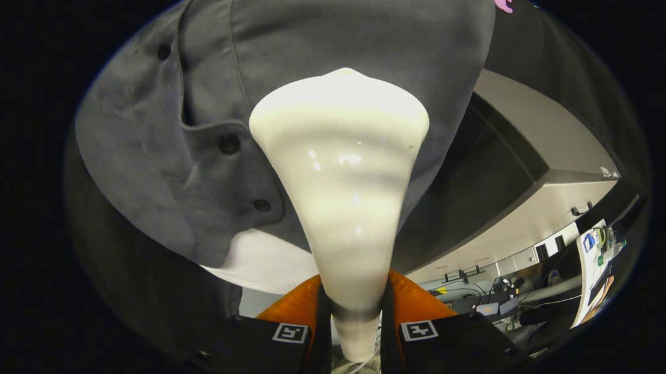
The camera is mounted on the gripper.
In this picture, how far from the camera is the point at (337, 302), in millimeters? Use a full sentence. The range from the camera to the point at (337, 302) is 104 mm.
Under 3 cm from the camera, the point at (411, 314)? No.
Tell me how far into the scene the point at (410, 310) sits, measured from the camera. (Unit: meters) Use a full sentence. In camera coordinates, the point at (410, 310) has a depth of 0.080 m.
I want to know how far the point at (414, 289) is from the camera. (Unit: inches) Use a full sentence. The estimated depth of the point at (414, 289) from the camera is 4.0 in.
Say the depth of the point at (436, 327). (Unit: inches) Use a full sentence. From the viewpoint of this photo, the point at (436, 327) is 2.2 in away.
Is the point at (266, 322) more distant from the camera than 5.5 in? No.
